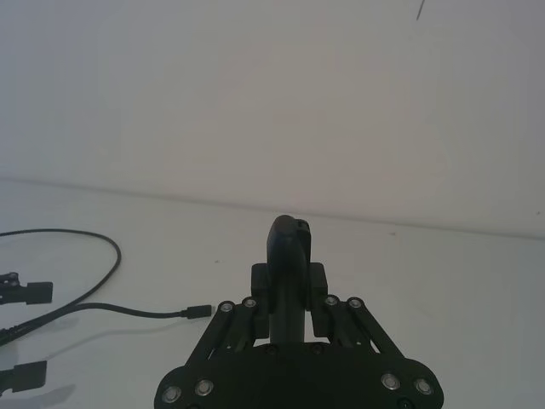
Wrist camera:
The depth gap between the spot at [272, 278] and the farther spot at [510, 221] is 34.8 cm.
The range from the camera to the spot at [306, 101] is 47.4 cm.
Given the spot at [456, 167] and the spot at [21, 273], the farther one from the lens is the spot at [456, 167].
